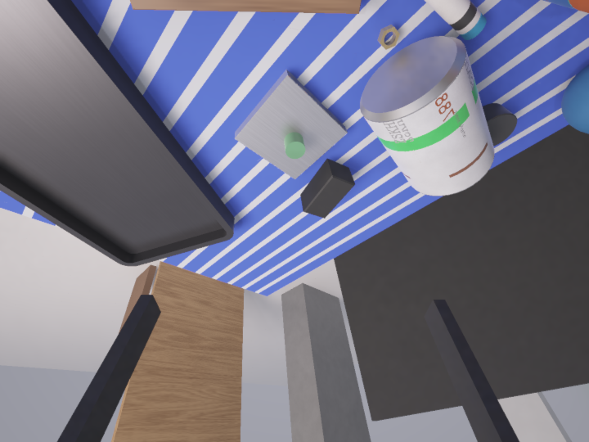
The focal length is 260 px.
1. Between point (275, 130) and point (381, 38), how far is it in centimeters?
Around 11 cm.
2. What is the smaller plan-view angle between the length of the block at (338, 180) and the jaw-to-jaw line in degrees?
Around 62 degrees.
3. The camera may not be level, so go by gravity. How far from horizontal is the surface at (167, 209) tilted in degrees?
Around 0 degrees.
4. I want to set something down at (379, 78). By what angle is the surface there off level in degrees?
Around 90 degrees.
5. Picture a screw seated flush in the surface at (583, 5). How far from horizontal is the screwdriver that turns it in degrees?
Around 1 degree.
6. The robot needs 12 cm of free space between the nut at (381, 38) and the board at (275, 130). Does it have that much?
No.
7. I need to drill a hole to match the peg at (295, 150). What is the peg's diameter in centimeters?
Around 2 cm.
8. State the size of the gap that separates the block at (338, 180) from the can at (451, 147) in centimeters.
Around 4 cm.
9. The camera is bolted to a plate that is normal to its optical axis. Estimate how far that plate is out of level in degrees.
Around 49 degrees.
